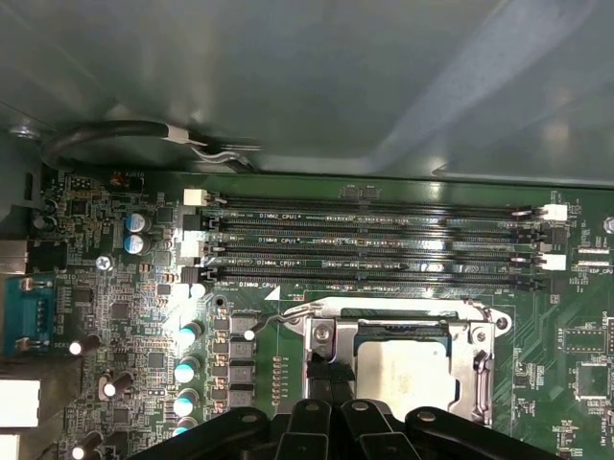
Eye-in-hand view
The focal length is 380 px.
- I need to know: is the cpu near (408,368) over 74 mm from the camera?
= yes
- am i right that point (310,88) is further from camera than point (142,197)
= no
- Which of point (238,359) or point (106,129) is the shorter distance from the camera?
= point (106,129)
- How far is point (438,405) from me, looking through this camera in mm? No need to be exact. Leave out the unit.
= 165
